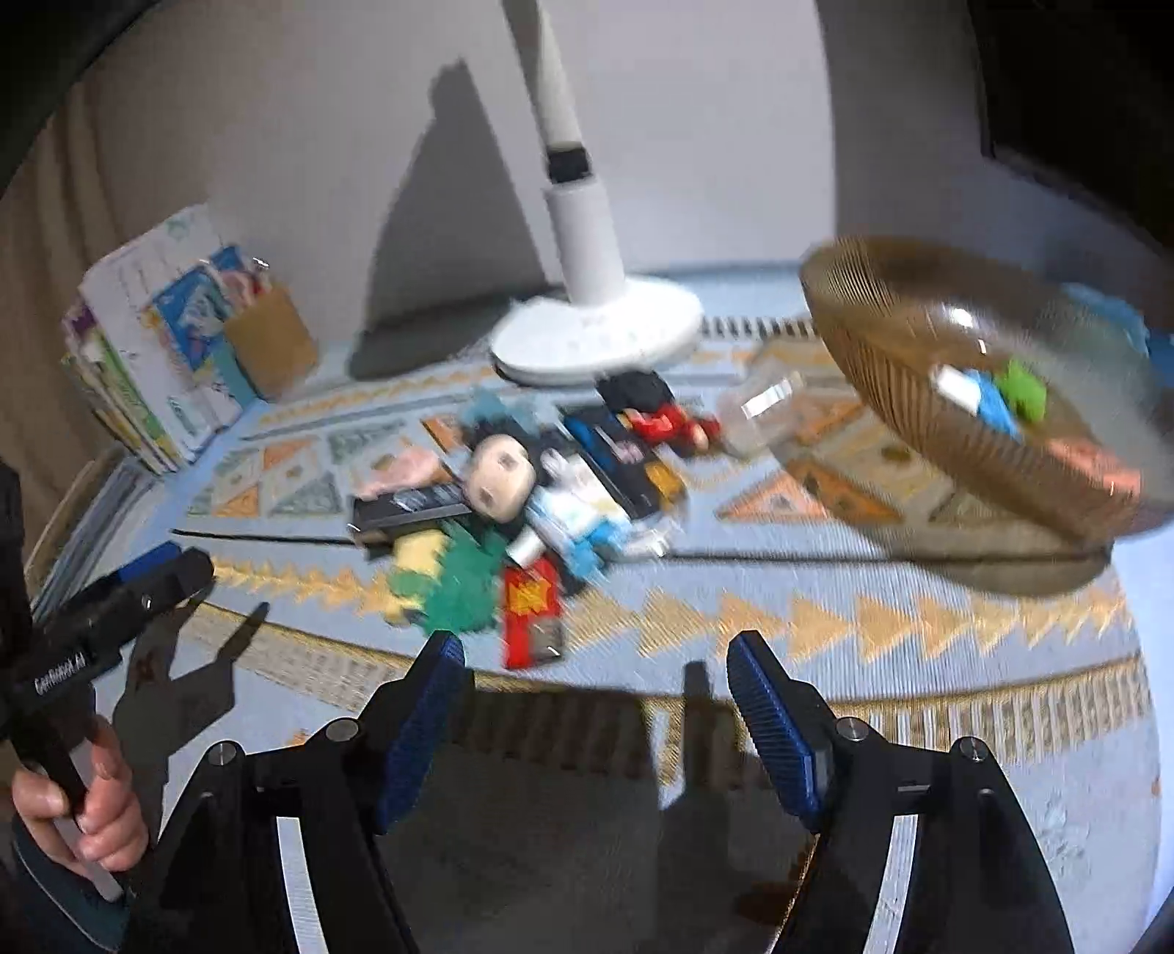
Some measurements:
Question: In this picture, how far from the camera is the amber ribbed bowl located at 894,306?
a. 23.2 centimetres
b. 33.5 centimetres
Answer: a.

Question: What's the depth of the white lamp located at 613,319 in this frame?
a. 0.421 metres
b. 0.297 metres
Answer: b.

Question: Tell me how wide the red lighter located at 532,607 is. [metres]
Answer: 0.021 metres

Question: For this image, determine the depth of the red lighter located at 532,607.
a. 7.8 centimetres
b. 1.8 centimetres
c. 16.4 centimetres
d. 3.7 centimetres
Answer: c.

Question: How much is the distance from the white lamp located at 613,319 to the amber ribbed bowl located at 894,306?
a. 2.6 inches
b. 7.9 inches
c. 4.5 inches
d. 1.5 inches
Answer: b.

